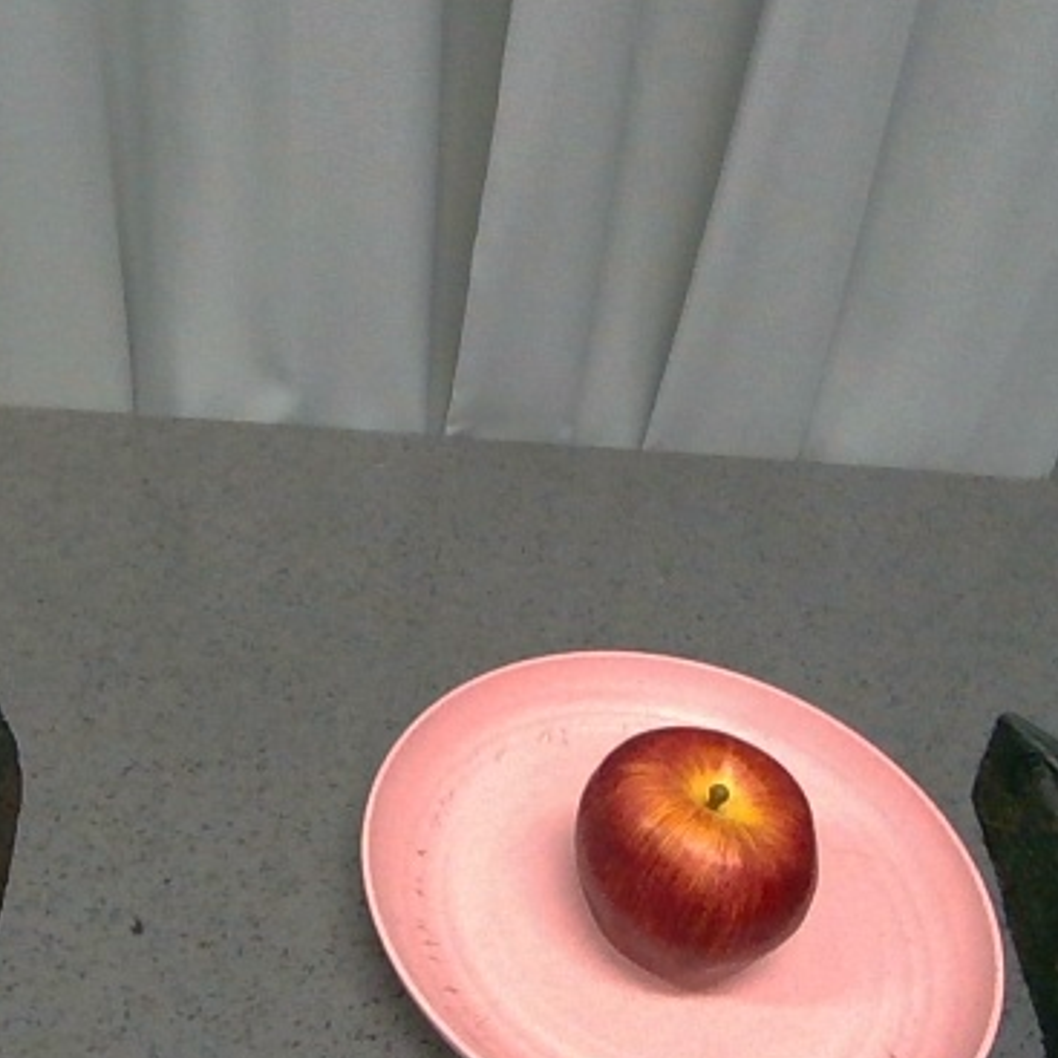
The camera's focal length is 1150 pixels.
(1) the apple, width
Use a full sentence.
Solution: The apple is approximately 7.9 cm in width.
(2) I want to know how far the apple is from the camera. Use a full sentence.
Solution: The estimated depth of the apple from the camera is 36.4 cm.
